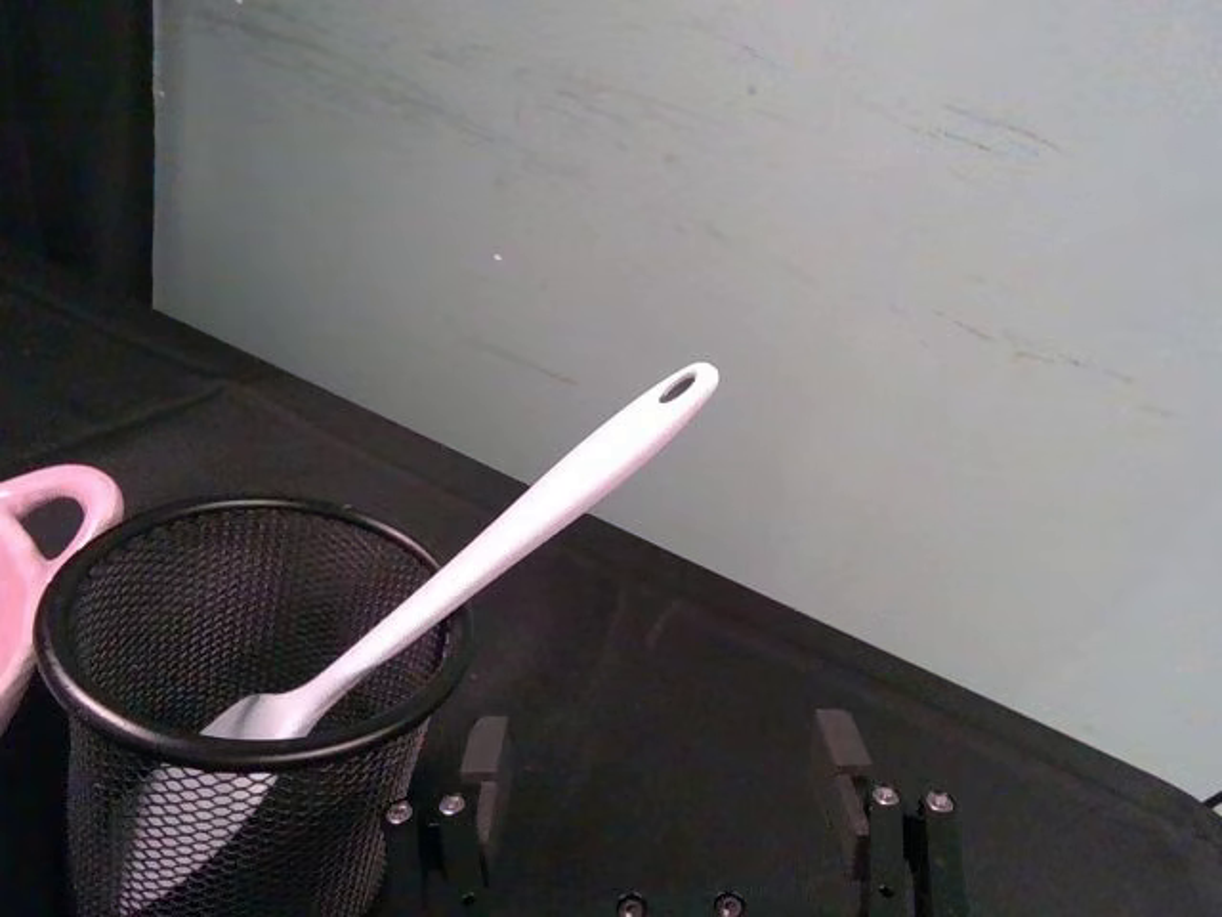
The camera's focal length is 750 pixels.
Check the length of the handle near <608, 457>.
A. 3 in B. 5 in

B

